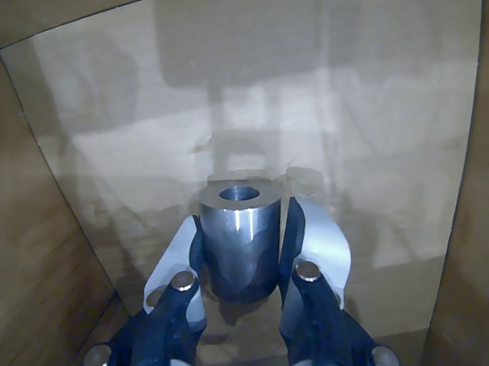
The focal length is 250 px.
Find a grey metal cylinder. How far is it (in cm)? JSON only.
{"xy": [240, 213], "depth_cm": 9.5}
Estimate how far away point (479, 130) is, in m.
0.122
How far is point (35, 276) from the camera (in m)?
0.113
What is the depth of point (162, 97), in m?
0.118
